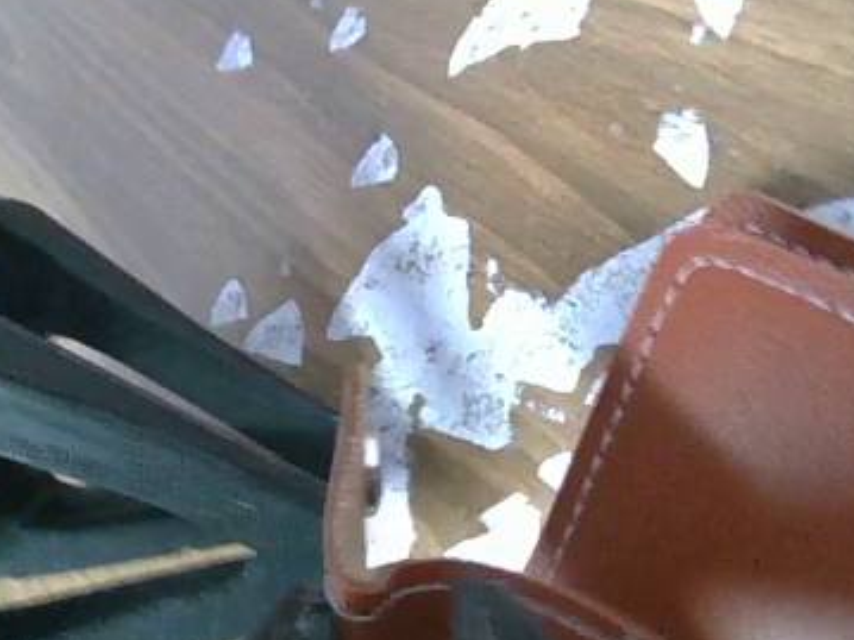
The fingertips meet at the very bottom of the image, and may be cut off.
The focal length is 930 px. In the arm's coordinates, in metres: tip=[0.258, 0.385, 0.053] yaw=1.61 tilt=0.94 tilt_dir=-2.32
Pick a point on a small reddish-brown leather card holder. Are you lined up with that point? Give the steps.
Small reddish-brown leather card holder: at (843, 567)
Where the gripper would land if lowered vertically: (609, 591)
Offset right in the image ≈ 0.037 m
Offset up in the image ≈ 0.008 m
Image right, in the arm's axes = (cos(yaw), sin(yaw)) = (cos(1.61), sin(1.61)) = (-0.039, 0.999)
Image up, in the arm's axes = (-sin(yaw), cos(yaw)) = (-0.999, -0.039)
Move = offset right × image right + offset up × image up = 0.037 × (-0.039, 0.999) + 0.008 × (-0.999, -0.039) = (-0.009, 0.037) m
New position = tip + move = (0.258, 0.385) + (-0.009, 0.037) = (0.249, 0.422) m
Distance to move = √((-0.009)² + 0.037²) = 0.038 m
Lined up (within 0.02 m)? 0.038 ≥ 0.02, so no
